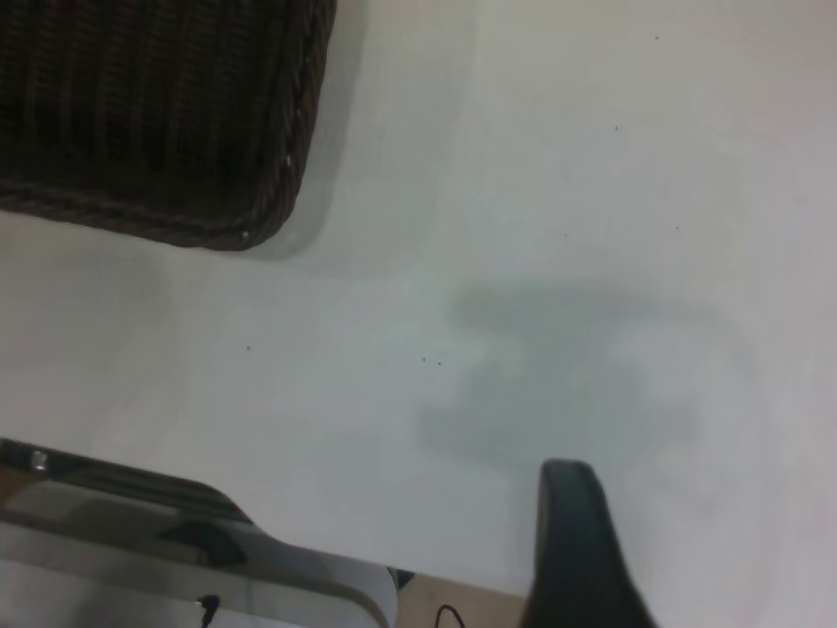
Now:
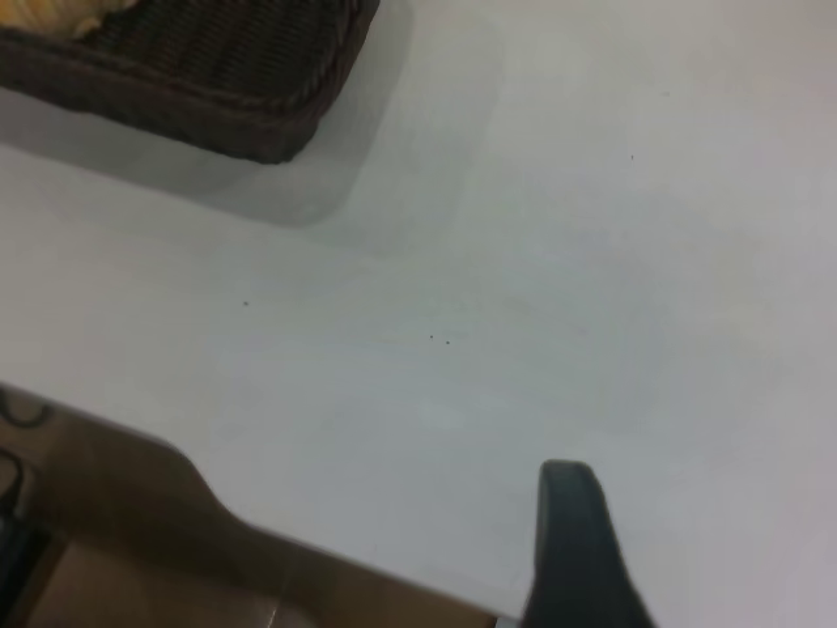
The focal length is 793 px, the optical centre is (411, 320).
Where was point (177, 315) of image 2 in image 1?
[188, 365]
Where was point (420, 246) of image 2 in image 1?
[404, 265]
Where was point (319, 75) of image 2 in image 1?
[275, 181]
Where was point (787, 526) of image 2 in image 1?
[746, 499]
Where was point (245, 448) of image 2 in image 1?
[272, 480]
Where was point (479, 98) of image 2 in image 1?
[450, 76]
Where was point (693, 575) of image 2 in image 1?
[661, 547]
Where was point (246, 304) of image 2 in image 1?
[248, 346]
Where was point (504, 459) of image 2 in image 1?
[496, 467]
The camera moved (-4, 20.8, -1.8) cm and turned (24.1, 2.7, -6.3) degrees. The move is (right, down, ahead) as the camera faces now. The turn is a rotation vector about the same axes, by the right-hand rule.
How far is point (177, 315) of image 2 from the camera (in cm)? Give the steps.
In image 1: (188, 365)
Lens distortion: small
Corrected for the turn = (188, 365) rotated by (-24.1, -2.7, 6.3) degrees = (94, 701)
Disparity in y = 701 − 315 = 386 px
Pixels from centre = 701 − 320 = 381 px
Depth = (focal length × move down − pixels from centre × move ahead) ÷ disparity = (793 × 20.8 − 381 × (-1.8)) ÷ 386 = (16494.4 − (-685.8)) ÷ 386 = 17180.2 ÷ 386 = 44.5 cm
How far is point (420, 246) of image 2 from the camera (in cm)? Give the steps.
In image 1: (404, 265)
Lens distortion: small
Corrected for the turn = (404, 265) rotated by (-24.1, -2.7, 6.3) degrees = (352, 608)
Disparity in y = 608 − 246 = 362 px
Pixels from centre = 608 − 320 = 288 px
Depth = (focal length × move down − pixels from centre × move ahead) ÷ disparity = (793 × 20.8 − 288 × (-1.8)) ÷ 362 = (16494.4 − (-518.4)) ÷ 362 = 17012.8 ÷ 362 = 47.0 cm
